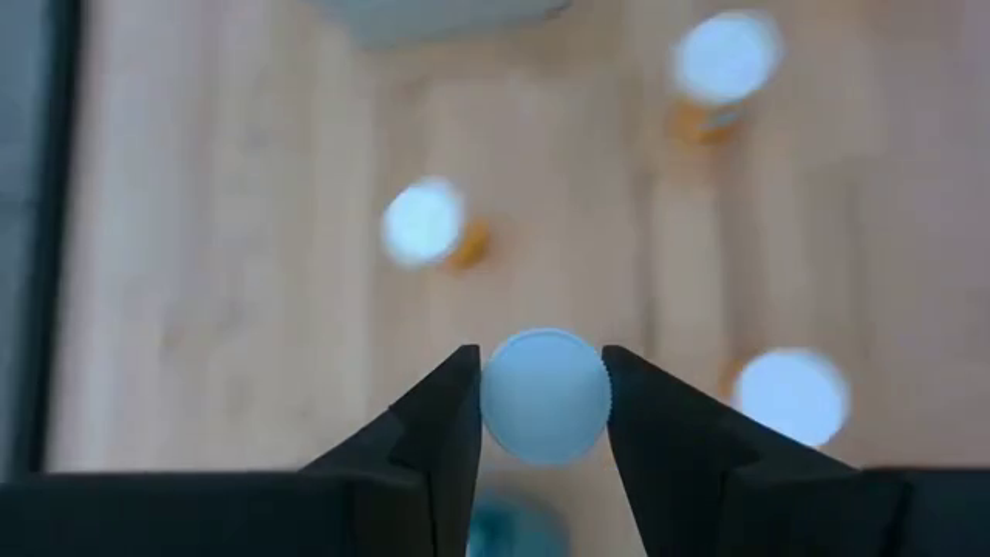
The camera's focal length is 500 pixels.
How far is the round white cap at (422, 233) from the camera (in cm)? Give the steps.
True span ≈ 4.9 cm
Endpoints: (422, 180), (422, 265)
Span in pixels = 265 − 180 = 85 px
Distance = focal length × true span / span in pixels = 500 × 4.9 / 85 = 28.8 cm
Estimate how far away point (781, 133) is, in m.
0.30
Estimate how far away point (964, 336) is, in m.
0.27
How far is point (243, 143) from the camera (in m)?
0.40
